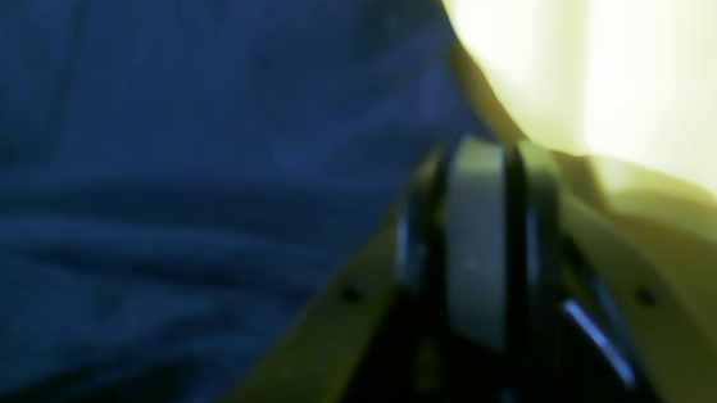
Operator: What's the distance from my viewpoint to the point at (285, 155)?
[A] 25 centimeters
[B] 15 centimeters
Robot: [B]
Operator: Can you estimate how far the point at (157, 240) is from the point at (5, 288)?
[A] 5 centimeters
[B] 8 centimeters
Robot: [A]
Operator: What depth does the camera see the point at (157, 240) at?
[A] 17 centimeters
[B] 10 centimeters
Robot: [A]
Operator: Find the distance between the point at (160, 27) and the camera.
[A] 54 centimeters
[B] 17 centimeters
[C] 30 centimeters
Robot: [B]
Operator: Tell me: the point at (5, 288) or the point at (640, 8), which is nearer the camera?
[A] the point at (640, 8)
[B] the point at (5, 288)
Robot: [A]
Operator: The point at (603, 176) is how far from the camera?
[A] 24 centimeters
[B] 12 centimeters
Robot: [B]
